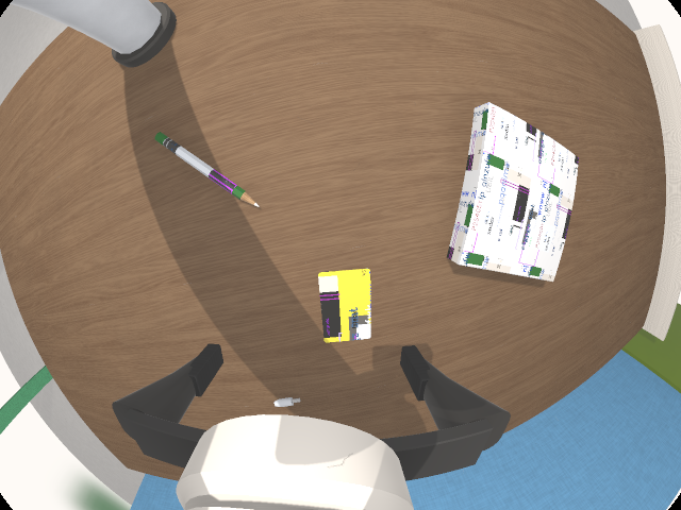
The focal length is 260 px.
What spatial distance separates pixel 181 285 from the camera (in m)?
0.25

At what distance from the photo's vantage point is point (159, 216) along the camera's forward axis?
23.1cm

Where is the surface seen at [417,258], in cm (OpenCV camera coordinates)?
(8.2, 0.4, 26.8)

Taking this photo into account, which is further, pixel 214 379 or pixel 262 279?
pixel 214 379

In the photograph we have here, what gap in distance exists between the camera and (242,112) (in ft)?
0.70

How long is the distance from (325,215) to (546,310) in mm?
370

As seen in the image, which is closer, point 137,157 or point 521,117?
point 137,157

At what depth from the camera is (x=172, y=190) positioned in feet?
0.74

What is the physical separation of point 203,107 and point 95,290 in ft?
0.94

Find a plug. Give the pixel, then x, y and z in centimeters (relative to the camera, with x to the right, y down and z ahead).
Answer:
[286, 402], at (-7.0, 19.2, 29.4)

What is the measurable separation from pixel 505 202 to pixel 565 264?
0.659 ft

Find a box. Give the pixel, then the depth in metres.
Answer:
(513, 198), 0.229 metres

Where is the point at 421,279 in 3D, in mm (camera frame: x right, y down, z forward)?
(90, 28, 275)

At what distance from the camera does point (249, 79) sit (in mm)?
205

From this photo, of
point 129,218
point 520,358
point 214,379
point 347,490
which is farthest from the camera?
point 520,358

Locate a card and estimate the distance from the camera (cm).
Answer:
(346, 305), 27.4 cm

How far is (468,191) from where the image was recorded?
0.784 feet

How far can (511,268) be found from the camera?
0.819 feet

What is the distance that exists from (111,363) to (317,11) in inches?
22.16

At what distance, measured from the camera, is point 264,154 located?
22.8 centimetres

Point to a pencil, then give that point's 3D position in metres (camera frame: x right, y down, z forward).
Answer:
[204, 168], at (-0.131, -0.083, 0.216)
